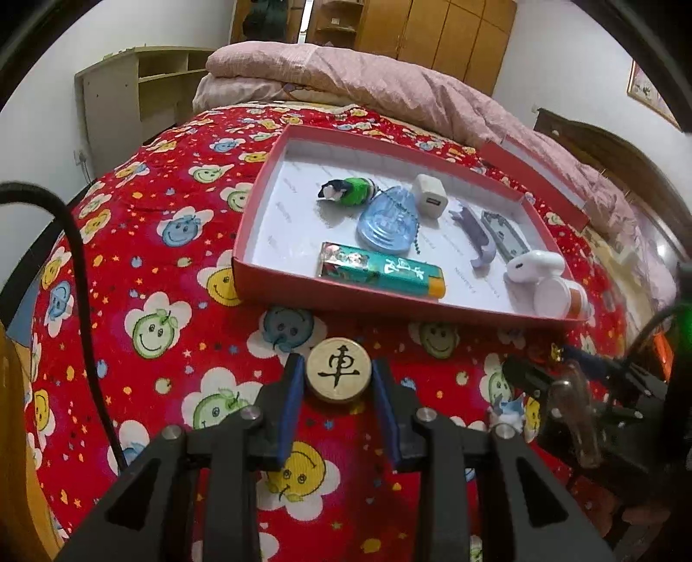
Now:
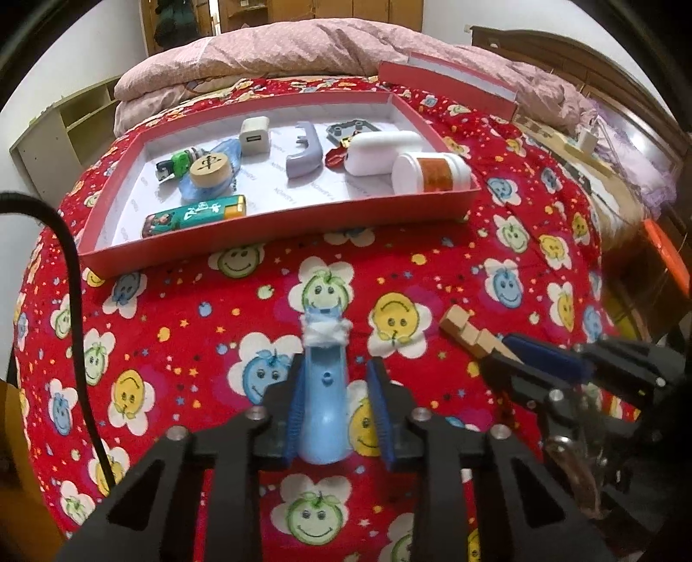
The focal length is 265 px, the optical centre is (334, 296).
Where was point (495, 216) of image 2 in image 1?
[581, 335]
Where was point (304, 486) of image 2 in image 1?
[473, 542]
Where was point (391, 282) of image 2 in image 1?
hidden
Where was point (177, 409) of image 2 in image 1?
[372, 493]
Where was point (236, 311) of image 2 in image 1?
[440, 394]
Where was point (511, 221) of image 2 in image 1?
[588, 340]
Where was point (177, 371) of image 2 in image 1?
[379, 452]
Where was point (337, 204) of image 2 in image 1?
[532, 318]
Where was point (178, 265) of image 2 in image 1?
[370, 323]
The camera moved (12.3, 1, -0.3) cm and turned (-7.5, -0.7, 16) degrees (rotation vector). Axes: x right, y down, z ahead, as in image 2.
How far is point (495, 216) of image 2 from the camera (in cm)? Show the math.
In image 1: (581, 335)
Lens distortion: too large to triangulate
Depth by eye ≈ 18.4 cm
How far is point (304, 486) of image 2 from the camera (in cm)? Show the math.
In image 1: (473, 542)
Lens distortion: too large to triangulate
Depth by eye ≈ 9.8 cm
